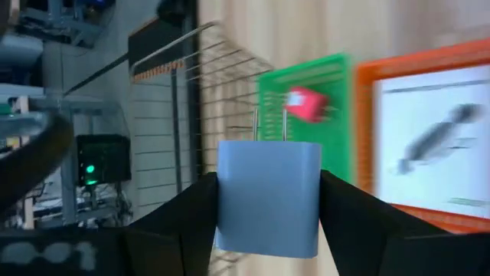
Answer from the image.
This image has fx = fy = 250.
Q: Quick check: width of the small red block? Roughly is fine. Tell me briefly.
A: 44 mm
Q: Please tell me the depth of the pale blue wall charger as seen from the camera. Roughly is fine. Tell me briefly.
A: That's 95 mm.
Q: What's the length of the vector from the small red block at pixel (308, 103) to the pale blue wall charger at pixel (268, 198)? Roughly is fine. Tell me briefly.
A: Around 209 mm, point to point.
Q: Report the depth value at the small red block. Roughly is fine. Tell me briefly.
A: I'd say 284 mm.
